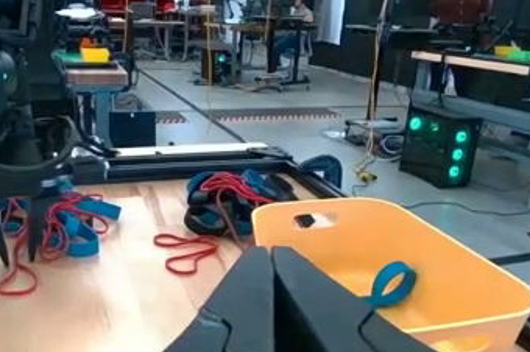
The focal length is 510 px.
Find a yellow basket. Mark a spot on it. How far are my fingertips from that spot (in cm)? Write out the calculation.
Where the fingertips would meet: at (262, 276), depth ~ 10.9 cm
Yellow basket: at (487, 298), depth ~ 36.7 cm
Ahead = object depth - fingertip depth = 36.7 - 10.9 = 25.8 cm
Right of the fingertips ~ 18.8 cm
Down from the fingertips ~ 6.1 cm
Straight-line distance = sqrt(ahead**2 + right**2 + down**2) = sqrt(25.8**2 + 18.8**2 + 6.1**2) = 32.5 cm
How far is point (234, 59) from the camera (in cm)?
533.7
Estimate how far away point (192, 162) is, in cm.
79.0
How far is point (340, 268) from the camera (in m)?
0.49
